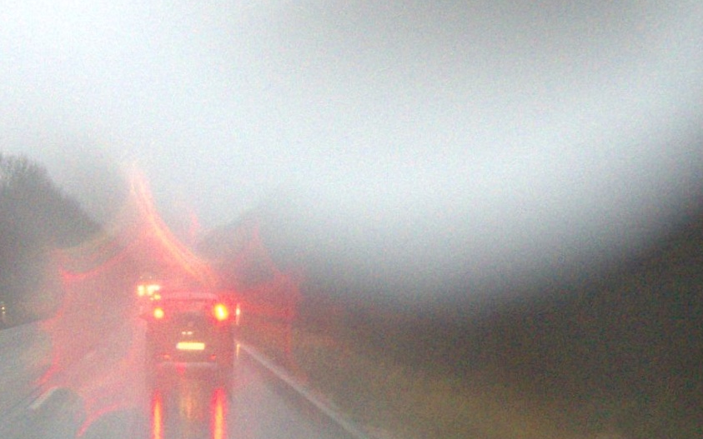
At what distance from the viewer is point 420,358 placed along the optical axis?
118ft

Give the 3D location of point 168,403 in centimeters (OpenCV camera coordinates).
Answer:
(-326, 314, 2380)

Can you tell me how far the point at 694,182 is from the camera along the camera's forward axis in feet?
60.7

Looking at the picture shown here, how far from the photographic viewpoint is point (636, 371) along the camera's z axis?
20418 mm

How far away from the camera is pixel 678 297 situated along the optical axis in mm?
19509

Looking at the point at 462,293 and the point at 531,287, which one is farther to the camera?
the point at 462,293

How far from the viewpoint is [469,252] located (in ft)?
106

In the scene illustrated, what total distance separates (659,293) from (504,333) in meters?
5.07

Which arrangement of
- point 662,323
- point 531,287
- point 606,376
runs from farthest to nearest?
point 531,287 > point 606,376 > point 662,323

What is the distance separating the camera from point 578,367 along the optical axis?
78.9 feet

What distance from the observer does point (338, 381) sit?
72.1ft

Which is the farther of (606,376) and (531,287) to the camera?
(531,287)

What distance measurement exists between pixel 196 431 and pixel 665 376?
8400mm

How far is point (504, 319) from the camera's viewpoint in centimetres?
2505

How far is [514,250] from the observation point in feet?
89.9

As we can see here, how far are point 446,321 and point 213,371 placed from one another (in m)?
9.93

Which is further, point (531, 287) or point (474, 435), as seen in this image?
point (531, 287)

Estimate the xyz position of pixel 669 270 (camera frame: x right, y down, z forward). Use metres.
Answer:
(4.84, 0.76, 21.32)

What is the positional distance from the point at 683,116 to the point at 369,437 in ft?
18.6

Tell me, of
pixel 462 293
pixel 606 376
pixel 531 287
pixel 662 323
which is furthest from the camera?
pixel 462 293

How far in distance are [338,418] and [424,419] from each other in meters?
1.18

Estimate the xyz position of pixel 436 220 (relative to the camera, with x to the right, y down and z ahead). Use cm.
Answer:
(203, 2, 3303)

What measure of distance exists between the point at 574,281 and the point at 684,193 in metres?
6.44
